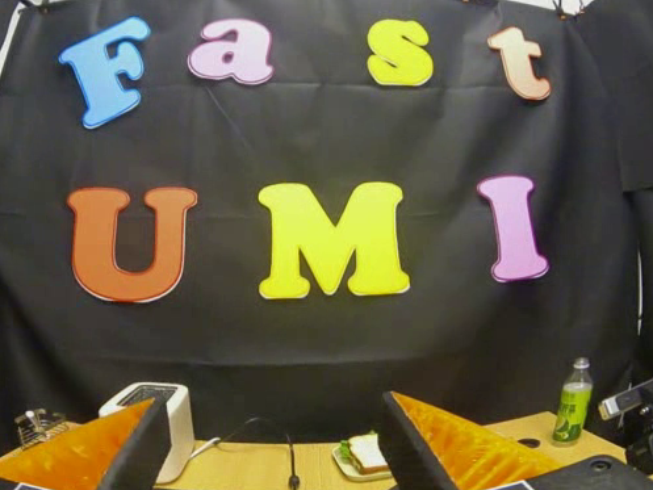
What's the distance to the spot at pixel (564,440) from the camera position in cm? 60.5
What's the distance to the spot at pixel (280,375) from the camera position in cm? 88.4
What's the distance to the spot at pixel (133,248) from the camera position in cm? 86.6
What's the distance to the spot at pixel (126,354) from the camera position in cm? 81.8
What's the distance to the spot at pixel (401,132) from the camera position in cm? 103.7
